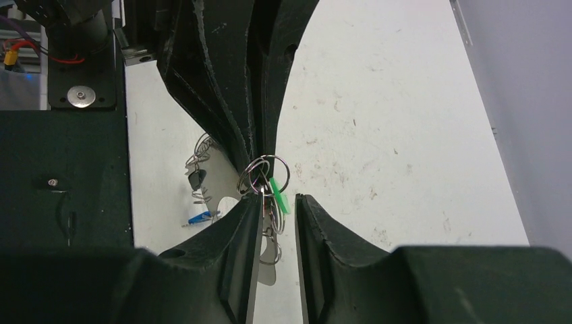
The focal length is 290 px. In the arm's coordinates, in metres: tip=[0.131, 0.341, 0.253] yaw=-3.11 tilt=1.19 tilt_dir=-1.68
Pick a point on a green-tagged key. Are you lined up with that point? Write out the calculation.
Green-tagged key: pixel (280, 197)
Going straight down, the gripper lands at: (271, 200)
Gap right in the image: about 0.005 m
Gap up in the image: about 0.002 m
Image right, in the arm's axes = (cos(yaw), sin(yaw)) = (cos(-3.11), sin(-3.11)) = (-1.000, -0.032)
Image up, in the arm's axes = (-sin(yaw), cos(yaw)) = (0.032, -1.000)
Move = gap right * image right + gap up * image up = 0.005 * (-1.000, -0.032) + 0.002 * (0.032, -1.000) = (-0.005, -0.002) m
New position = tip + move = (0.131, 0.341) + (-0.005, -0.002) = (0.126, 0.339) m
Length of the move = sqrt((-0.005)^2 + (-0.002)^2) = 0.005 m
Lined up (within 0.02 m)? 0.005 < 0.02, so yes
